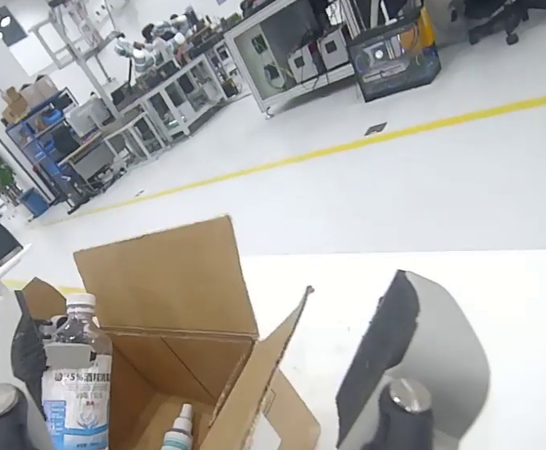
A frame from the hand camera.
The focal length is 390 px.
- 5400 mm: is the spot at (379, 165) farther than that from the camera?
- no
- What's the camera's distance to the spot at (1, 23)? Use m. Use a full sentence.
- The estimated depth of the spot at (1, 23) from the camera is 6.106 m.
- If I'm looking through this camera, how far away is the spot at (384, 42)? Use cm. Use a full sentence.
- The distance from the camera to the spot at (384, 42) is 286.6 cm.
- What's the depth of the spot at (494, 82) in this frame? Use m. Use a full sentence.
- The camera sees the spot at (494, 82) at a depth of 2.406 m.
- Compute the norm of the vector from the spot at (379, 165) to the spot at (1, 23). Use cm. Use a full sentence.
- The real-world distance between the spot at (379, 165) and the spot at (1, 23) is approximately 707.2 cm.
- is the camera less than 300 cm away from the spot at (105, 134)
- no
